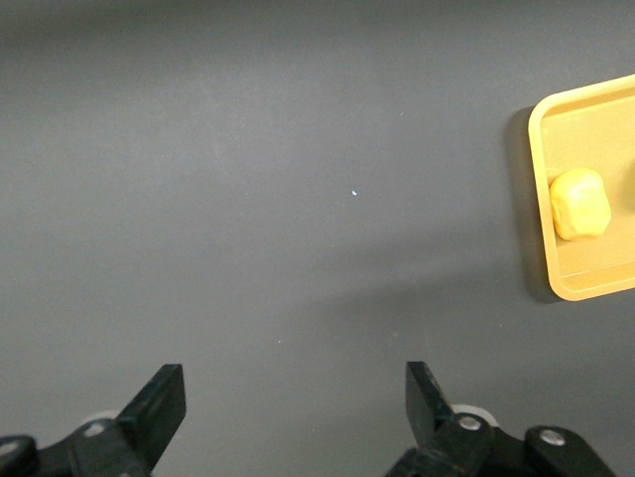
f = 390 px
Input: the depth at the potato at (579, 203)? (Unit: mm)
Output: 452 mm
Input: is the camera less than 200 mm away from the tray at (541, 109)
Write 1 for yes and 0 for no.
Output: 0
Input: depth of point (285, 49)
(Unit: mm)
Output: 464 mm
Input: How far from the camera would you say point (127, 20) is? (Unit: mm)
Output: 456 mm
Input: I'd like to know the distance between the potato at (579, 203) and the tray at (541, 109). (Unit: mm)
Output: 120 mm
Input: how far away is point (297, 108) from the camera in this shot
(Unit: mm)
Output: 477 mm
